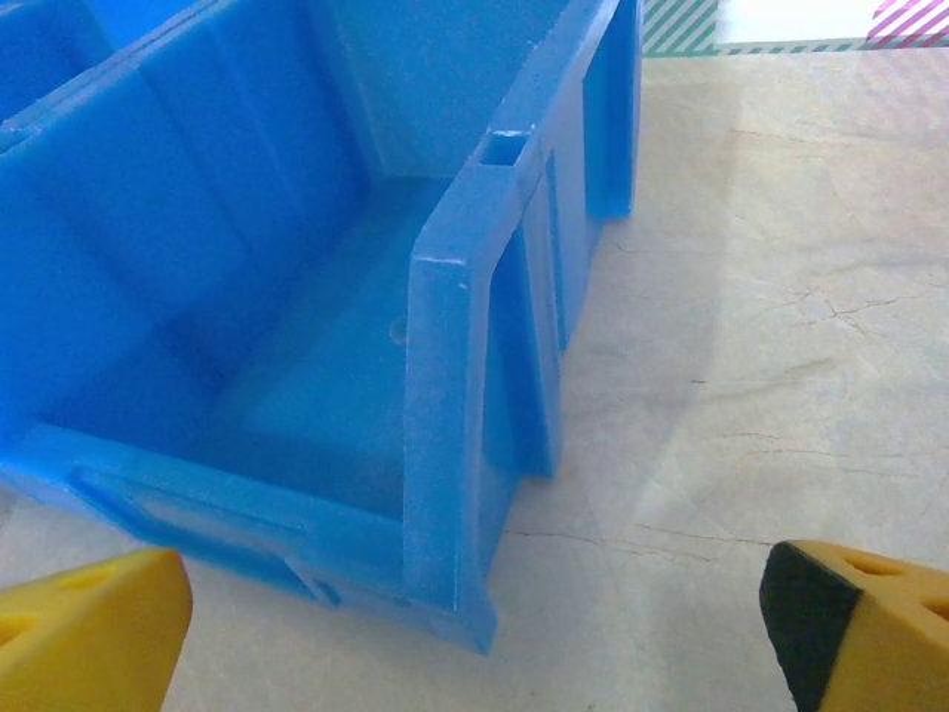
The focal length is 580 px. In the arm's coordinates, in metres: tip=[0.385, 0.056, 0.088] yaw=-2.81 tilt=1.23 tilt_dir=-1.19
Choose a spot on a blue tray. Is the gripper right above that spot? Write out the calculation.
Blue tray: pixel (301, 226)
Spot straight below the gripper: (522, 701)
Offset right in the picture ~ -0.084 m
Offset up in the picture ~ 0.188 m
Picture right, in the arm's axes = (cos(yaw), sin(yaw)) = (cos(-2.81), sin(-2.81)) = (-0.946, -0.326)
Picture up, in the arm's axes = (-sin(yaw), cos(yaw)) = (0.326, -0.946)
Move = offset right * picture right + offset up * picture up = -0.084 * (-0.946, -0.326) + 0.188 * (0.326, -0.946) = (0.141, -0.150) m
Target = tip + move = (0.385, 0.056) + (0.141, -0.150) = (0.526, -0.094) m
Length of the move = sqrt(0.141**2 + (-0.150)**2) = 0.206 m
Lined up (within 0.02 m)? 0.206 >= 0.02, so no
